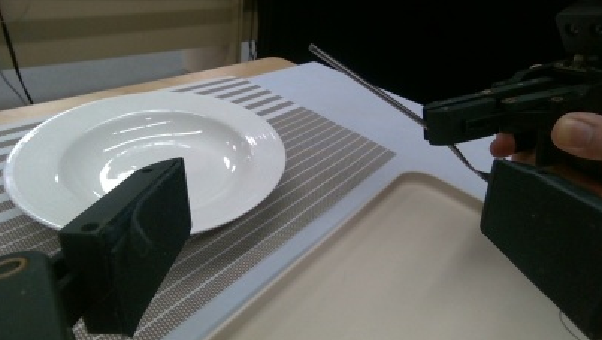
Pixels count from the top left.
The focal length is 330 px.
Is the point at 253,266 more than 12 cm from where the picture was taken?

yes

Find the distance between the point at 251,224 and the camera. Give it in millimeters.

approx. 269 mm

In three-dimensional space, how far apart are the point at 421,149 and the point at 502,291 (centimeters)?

approx. 20.7 cm

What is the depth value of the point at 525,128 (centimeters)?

approx. 19.2 cm

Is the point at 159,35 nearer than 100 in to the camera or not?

yes

